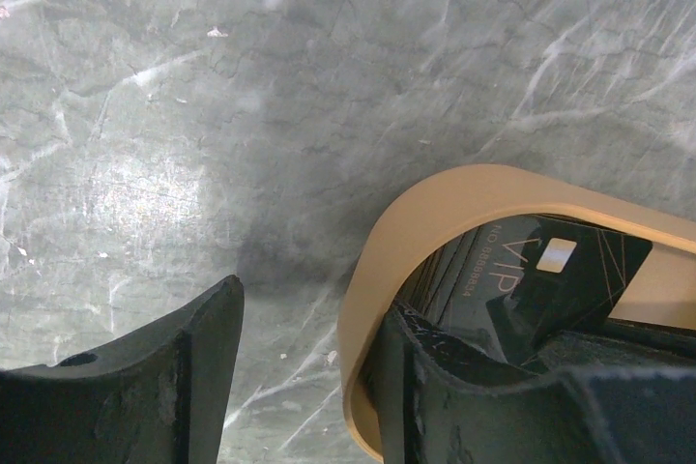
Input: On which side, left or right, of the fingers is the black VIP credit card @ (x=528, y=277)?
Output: Right
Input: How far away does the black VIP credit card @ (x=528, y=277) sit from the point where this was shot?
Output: 5.0 inches
